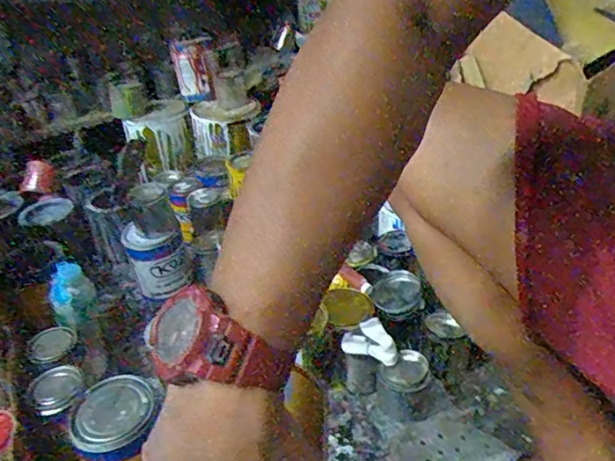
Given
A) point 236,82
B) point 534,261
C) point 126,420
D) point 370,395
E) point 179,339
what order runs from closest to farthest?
1. point 179,339
2. point 534,261
3. point 126,420
4. point 370,395
5. point 236,82

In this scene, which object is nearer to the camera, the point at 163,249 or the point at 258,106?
the point at 163,249

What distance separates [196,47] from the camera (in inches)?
48.03

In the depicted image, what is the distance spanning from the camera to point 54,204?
1.043m

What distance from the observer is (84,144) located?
117.4 cm

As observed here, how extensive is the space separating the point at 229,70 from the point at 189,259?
504mm

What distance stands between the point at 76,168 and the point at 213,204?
41.1cm

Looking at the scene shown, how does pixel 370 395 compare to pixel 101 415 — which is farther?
pixel 370 395

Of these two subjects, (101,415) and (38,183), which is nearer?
(101,415)

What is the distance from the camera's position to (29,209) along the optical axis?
1.027 metres

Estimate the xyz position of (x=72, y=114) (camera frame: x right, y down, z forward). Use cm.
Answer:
(-49.4, -24.3, 108.0)

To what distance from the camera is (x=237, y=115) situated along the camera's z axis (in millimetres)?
1158

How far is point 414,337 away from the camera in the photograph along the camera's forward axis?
775mm

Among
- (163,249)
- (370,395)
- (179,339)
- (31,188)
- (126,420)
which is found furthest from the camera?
(31,188)

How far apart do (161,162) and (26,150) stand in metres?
0.301

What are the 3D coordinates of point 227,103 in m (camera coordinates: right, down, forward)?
(-0.191, -0.303, 1.242)

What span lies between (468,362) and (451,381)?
0.117 ft

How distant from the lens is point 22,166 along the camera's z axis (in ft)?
3.491

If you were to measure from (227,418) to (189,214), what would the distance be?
0.752 m

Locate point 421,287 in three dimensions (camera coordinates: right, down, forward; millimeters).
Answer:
(173, 86, 804)

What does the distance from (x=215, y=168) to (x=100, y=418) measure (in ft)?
2.148

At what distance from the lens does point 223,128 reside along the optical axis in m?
1.168

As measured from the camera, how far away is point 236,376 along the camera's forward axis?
0.880 ft
